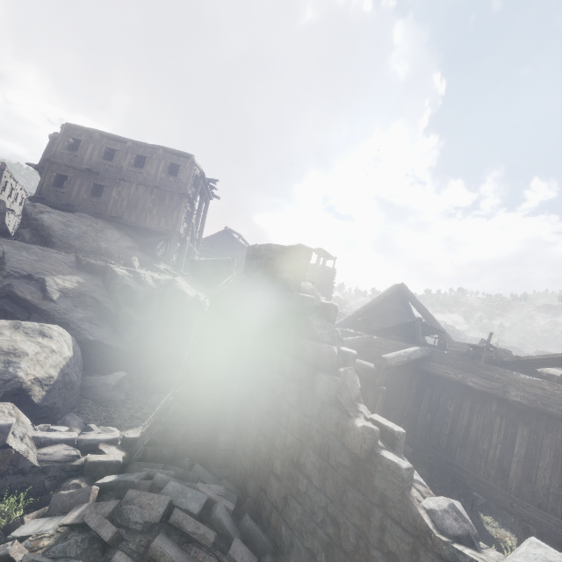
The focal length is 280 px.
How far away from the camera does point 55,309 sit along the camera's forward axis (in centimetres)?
1042

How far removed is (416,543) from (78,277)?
14173 mm

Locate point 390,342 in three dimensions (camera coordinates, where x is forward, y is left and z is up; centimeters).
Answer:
(1052, -409, -232)

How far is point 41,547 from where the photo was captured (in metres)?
3.59

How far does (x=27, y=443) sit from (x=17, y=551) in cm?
189

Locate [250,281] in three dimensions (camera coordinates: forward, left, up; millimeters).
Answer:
(6762, 729, -11)

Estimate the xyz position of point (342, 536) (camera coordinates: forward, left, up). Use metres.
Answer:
(3.72, -0.82, -3.39)

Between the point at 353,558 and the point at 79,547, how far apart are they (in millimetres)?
3471

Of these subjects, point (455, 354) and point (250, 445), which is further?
point (455, 354)

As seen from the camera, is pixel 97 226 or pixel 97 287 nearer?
pixel 97 287

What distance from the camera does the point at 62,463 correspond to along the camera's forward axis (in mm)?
4969

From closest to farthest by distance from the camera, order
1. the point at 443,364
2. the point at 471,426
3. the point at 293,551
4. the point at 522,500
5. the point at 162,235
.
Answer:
1. the point at 293,551
2. the point at 522,500
3. the point at 471,426
4. the point at 443,364
5. the point at 162,235

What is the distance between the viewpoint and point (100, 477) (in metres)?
5.13

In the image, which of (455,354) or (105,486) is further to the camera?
(455,354)

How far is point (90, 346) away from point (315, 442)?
33.2 feet

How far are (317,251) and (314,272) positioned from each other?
4009 mm

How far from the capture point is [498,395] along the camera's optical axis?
7.58 m

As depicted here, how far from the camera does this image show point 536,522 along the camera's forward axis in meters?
6.41

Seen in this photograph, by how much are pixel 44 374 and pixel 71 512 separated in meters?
4.36

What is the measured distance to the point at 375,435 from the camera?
3.73m

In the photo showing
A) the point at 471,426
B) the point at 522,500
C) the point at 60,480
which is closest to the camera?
the point at 60,480

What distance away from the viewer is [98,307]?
11930mm

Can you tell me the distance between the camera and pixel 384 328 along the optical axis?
38.3ft
